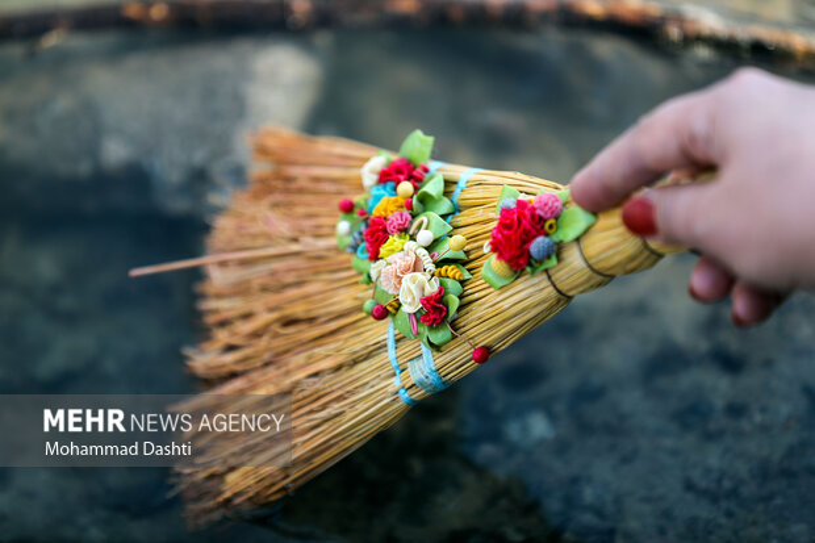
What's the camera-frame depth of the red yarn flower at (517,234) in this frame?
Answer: 43.8 centimeters from the camera.
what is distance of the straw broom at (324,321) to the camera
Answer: That's 53.8 centimeters.
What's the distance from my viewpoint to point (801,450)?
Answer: 55.0 centimeters or so.
